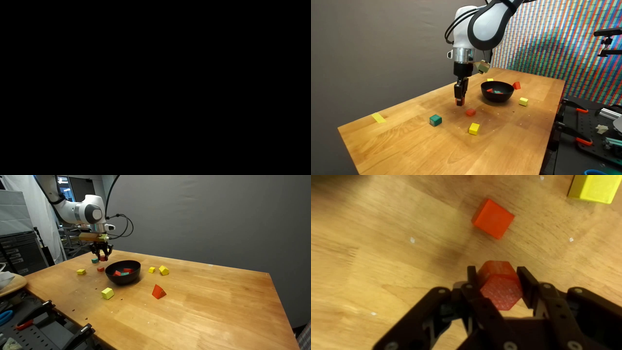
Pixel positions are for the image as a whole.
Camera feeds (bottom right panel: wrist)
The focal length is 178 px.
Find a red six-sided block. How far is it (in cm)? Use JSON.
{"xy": [502, 293], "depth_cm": 14.5}
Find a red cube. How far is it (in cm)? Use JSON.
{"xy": [494, 220], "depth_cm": 17.1}
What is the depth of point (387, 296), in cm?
21.0
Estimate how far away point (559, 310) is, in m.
0.094
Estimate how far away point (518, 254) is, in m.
0.209
